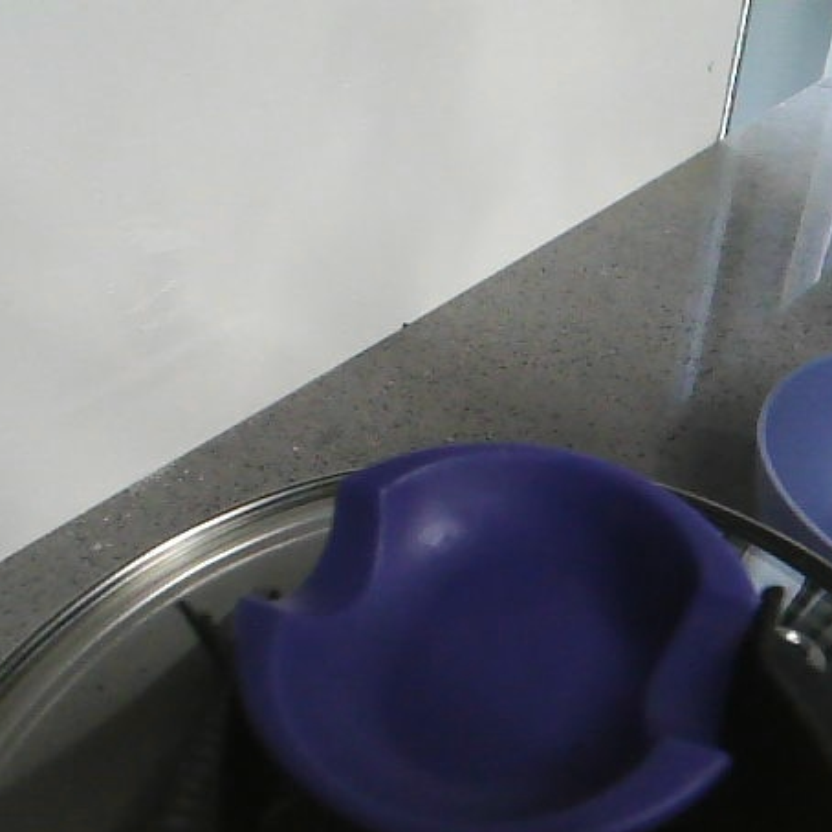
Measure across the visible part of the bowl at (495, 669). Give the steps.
Real size ≈ 5.6 cm
Opposite edges: (239, 606), (729, 688)
Size in the image = sqrt((729 - 239)^2 + (688 - 606)^2) = 497 px
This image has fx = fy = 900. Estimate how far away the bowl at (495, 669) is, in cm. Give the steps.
Distance from the camera = focal length * real size / size in the image = 900 * 5.6 / 497 = 10.1 cm
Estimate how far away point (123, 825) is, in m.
0.082
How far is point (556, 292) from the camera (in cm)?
54.3
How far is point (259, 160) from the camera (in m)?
0.382
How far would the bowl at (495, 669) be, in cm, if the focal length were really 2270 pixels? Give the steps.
Distance from the camera = focal length * real size / size in the image = 2270 * 5.6 / 497 = 25.6 cm
